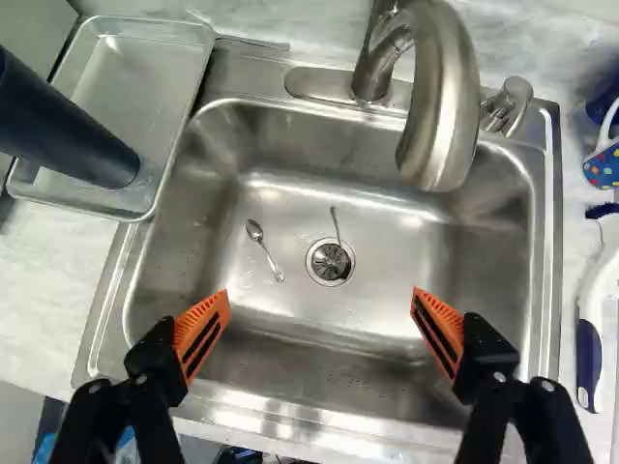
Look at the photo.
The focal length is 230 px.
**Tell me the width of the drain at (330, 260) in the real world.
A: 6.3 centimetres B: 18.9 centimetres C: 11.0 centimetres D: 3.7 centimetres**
C

